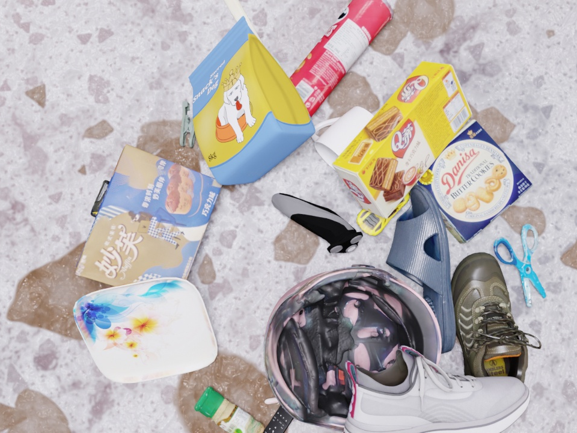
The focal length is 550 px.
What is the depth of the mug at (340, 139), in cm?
89.0
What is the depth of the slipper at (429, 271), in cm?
85.1
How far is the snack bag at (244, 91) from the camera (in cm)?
84.4
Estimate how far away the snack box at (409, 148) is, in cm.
85.0
